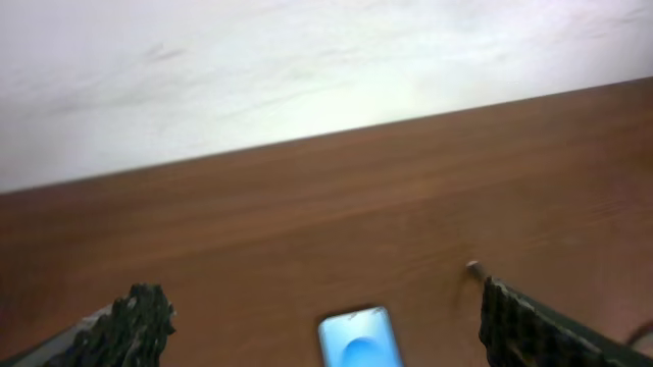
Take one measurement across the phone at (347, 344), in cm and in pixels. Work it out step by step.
Physical size ≈ 7.6 cm
Opposite edges: (323, 350), (392, 335)
Size in pixels = sqrt((392 - 323)^2 + (350 - 335)^2) = 71 px
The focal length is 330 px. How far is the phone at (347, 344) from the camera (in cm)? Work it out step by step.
Distance from the camera = focal length * physical size / size in pixels = 330 * 7.6 / 71 = 35.3 cm
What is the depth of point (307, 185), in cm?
47.0
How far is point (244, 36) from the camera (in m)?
0.363
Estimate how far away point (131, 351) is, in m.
0.080
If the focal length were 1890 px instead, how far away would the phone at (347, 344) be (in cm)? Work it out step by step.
Distance from the camera = focal length * physical size / size in pixels = 1890 * 7.6 / 71 = 202.3 cm
